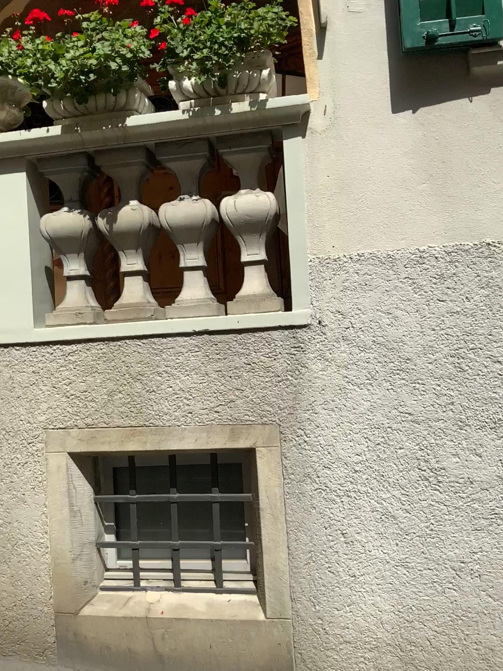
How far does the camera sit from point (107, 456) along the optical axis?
2.58 metres

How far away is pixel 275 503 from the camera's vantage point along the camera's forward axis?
2.30 m

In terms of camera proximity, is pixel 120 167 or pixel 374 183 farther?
pixel 120 167

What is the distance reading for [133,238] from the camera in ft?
7.99

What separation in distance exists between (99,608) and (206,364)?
1.17 metres

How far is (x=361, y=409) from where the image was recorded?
7.43 ft

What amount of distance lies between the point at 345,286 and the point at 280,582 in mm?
1243

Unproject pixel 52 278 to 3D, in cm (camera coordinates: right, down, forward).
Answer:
(-92, -26, 257)

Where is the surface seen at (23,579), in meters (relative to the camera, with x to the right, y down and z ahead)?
(-1.01, 1.08, 2.47)

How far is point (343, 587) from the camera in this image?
2256 mm

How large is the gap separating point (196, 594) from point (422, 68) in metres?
2.40

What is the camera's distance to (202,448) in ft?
7.77

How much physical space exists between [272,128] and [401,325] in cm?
97

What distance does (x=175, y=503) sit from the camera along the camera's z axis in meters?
2.57

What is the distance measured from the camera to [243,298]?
246cm

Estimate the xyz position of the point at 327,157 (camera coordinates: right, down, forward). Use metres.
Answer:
(0.31, -0.73, 2.30)

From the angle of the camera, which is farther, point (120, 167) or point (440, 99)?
point (120, 167)

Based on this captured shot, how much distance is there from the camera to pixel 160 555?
102 inches

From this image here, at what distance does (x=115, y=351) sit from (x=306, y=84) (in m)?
1.39

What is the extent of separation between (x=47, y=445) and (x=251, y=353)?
100cm
